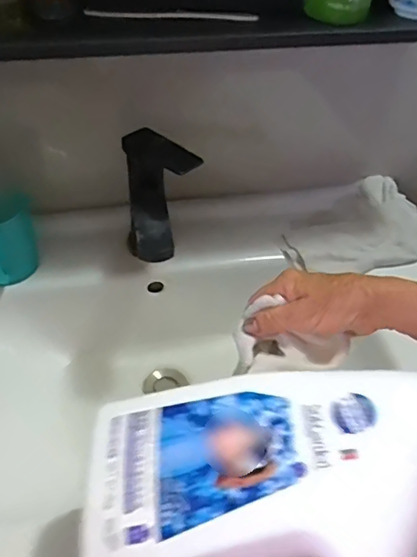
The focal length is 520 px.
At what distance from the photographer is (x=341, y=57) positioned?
97.0 centimetres

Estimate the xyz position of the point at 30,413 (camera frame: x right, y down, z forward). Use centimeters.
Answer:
(-21.9, 16.5, 65.6)

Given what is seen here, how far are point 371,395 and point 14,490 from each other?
0.455 metres

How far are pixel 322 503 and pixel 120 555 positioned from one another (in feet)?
0.426

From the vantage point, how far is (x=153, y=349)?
72.4cm

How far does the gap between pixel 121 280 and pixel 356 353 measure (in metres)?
0.312

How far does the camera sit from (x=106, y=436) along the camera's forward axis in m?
0.388

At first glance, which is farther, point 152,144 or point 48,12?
point 152,144

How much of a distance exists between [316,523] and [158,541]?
9.9 cm

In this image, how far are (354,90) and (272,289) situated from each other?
2.406ft

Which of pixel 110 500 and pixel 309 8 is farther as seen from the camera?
pixel 309 8

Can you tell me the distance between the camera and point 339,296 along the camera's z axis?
0.414 meters

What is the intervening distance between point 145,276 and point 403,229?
36.9cm

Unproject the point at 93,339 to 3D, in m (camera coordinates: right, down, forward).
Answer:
(-0.153, 0.081, 0.703)

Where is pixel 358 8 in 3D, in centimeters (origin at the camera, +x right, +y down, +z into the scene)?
(15.3, -27.4, 51.7)

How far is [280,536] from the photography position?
0.326 metres

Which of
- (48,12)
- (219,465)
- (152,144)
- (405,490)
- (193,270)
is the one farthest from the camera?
(193,270)

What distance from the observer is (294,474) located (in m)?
0.330

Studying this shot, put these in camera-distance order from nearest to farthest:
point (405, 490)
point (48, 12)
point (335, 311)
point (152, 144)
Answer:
1. point (405, 490)
2. point (335, 311)
3. point (48, 12)
4. point (152, 144)

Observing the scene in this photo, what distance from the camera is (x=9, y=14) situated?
50.5cm

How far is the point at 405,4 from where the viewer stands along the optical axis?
0.545 m

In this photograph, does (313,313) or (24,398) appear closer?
(313,313)

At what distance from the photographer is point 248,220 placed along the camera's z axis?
0.770 m
